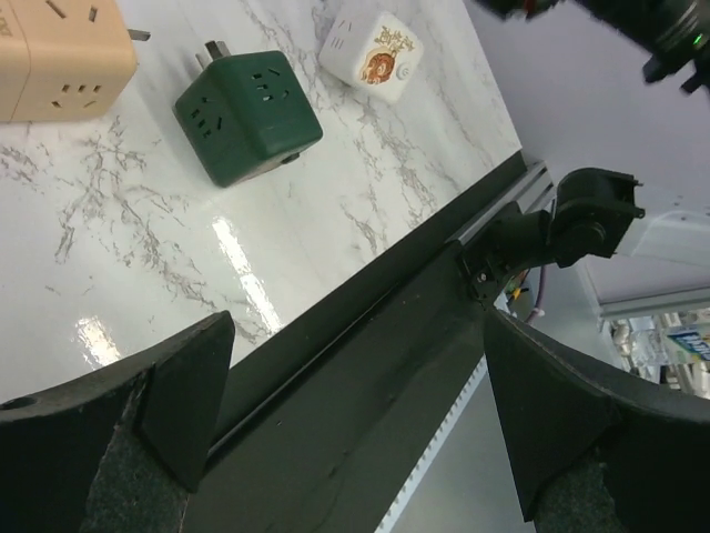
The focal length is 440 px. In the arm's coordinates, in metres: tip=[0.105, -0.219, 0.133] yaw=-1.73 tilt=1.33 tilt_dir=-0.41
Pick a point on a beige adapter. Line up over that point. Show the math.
Beige adapter: pixel (68, 54)
Going straight down, the gripper lands at: (193, 360)
Offset right in the image ≈ -0.092 m
Offset up in the image ≈ 0.103 m
Image right, in the arm's axes = (cos(yaw), sin(yaw)) = (cos(-1.73), sin(-1.73)) = (-0.159, -0.987)
Image up, in the arm's axes = (-sin(yaw), cos(yaw)) = (0.987, -0.159)
Move = offset right × image right + offset up × image up = -0.092 × (-0.159, -0.987) + 0.103 × (0.987, -0.159) = (0.116, 0.074) m
Target = tip + move = (0.105, -0.219) + (0.116, 0.074) = (0.221, -0.145) m
Length of the move = √(0.116² + 0.074²) = 0.138 m
Lined up to begin with (within 0.02 m)? 0.138 ≥ 0.02, so no
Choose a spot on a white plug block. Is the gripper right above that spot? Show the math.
White plug block: pixel (371, 50)
Going straight down, the gripper lands at: (193, 360)
Offset right in the image ≈ 0.079 m
Offset up in the image ≈ 0.231 m
Image right, in the arm's axes = (cos(yaw), sin(yaw)) = (cos(-1.73), sin(-1.73)) = (-0.159, -0.987)
Image up, in the arm's axes = (-sin(yaw), cos(yaw)) = (0.987, -0.159)
Move = offset right × image right + offset up × image up = 0.079 × (-0.159, -0.987) + 0.231 × (0.987, -0.159) = (0.215, -0.115) m
Target = tip + move = (0.105, -0.219) + (0.215, -0.115) = (0.320, -0.334) m
Length of the move = √(0.215² + (-0.115)²) = 0.244 m
Lined up (within 0.02 m)? 0.244 ≥ 0.02, so no
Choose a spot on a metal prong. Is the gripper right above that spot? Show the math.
Metal prong: pixel (146, 33)
Going straight down, the gripper lands at: (193, 360)
Offset right in the image ≈ -0.059 m
Offset up in the image ≈ 0.176 m
Image right, in the arm's axes = (cos(yaw), sin(yaw)) = (cos(-1.73), sin(-1.73)) = (-0.159, -0.987)
Image up, in the arm's axes = (-sin(yaw), cos(yaw)) = (0.987, -0.159)
Move = offset right × image right + offset up × image up = -0.059 × (-0.159, -0.987) + 0.176 × (0.987, -0.159) = (0.183, 0.030) m
Target = tip + move = (0.105, -0.219) + (0.183, 0.030) = (0.288, -0.189) m
Length of the move = √(0.183² + 0.030²) = 0.185 m
Lined up (within 0.02 m)? 0.185 ≥ 0.02, so no
